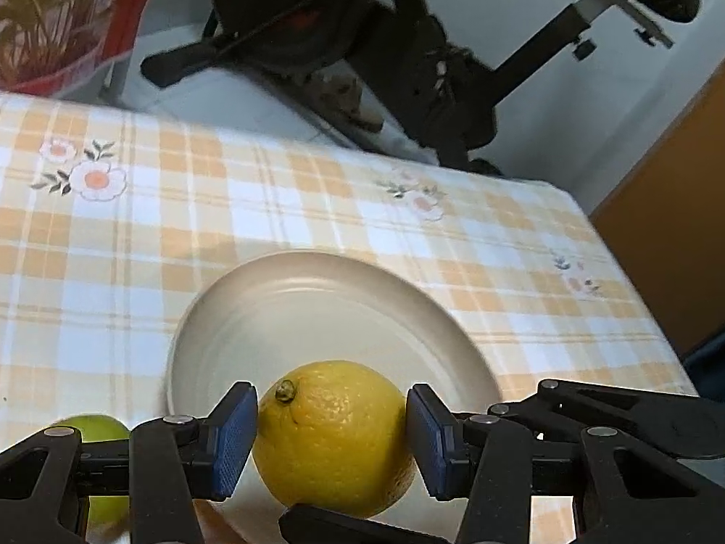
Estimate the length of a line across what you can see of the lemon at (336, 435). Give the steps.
True span ≈ 4.5 cm
Endpoints: (326, 509), (347, 362)
Span in the image = √((347 - 326)² + (509 - 362)²) = 148 px
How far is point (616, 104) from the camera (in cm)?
119.5
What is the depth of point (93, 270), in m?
0.28
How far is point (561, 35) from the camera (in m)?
0.96
